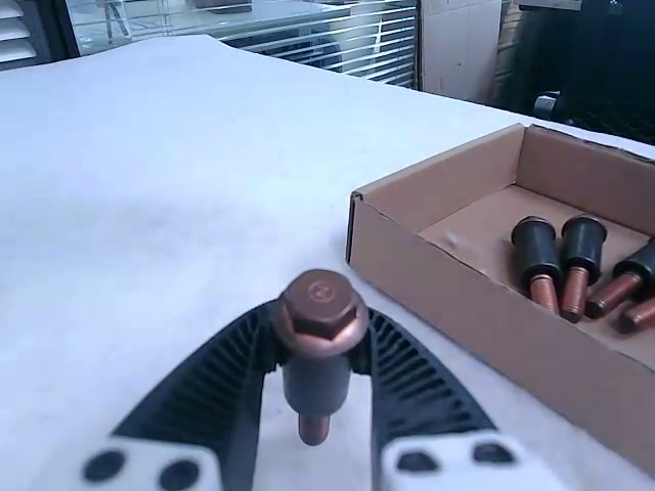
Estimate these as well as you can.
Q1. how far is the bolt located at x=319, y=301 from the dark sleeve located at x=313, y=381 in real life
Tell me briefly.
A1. Just about 2.1 cm.

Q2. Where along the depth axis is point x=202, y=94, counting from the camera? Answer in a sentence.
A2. That's 42.4 cm.

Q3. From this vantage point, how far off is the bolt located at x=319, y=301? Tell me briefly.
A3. Looks like 11.1 cm.

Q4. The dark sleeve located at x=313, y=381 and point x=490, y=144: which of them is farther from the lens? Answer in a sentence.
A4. I think point x=490, y=144.

